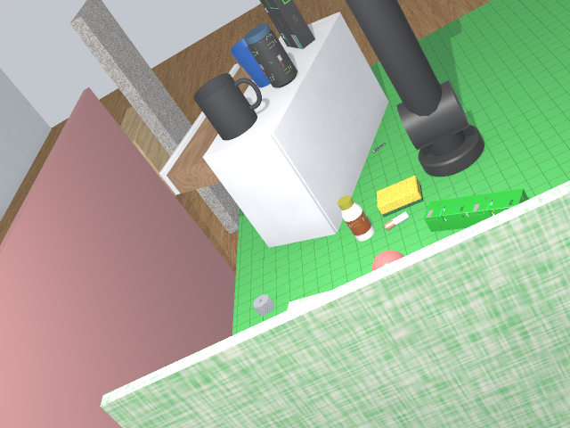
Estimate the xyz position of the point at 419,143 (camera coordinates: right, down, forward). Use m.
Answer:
(0.269, -0.141, 1.431)

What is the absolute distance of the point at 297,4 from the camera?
515.0cm

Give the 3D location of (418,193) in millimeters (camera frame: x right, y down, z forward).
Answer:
(265, -40, 1426)

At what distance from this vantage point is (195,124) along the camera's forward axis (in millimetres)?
1711

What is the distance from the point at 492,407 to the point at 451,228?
16.17 inches

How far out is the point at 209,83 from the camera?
1495mm

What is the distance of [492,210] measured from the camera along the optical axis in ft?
4.091

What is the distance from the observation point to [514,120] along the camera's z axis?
58.29 inches

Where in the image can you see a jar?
(271, 55)

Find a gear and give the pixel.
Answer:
[263, 304]

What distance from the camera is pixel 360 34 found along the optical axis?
160.40 inches

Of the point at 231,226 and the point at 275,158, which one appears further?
the point at 231,226

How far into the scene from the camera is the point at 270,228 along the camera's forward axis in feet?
5.144

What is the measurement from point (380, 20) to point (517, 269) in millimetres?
587

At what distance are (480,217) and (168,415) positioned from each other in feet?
2.103

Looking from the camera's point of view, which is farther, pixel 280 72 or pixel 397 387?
pixel 280 72

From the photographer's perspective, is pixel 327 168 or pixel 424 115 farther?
pixel 327 168

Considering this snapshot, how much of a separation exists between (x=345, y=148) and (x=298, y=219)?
0.211 metres

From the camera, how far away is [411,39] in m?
1.309
